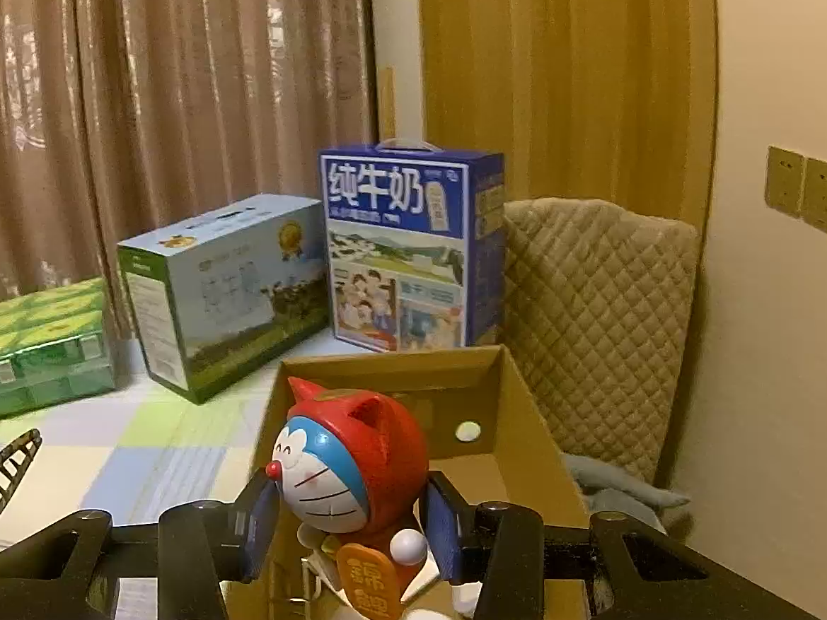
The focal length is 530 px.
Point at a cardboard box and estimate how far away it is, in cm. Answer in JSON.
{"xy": [227, 289], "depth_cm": 65.0}
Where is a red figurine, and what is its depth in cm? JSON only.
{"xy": [349, 464], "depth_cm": 11.9}
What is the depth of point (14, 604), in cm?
5.5
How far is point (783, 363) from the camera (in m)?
0.583
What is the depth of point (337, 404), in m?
0.127
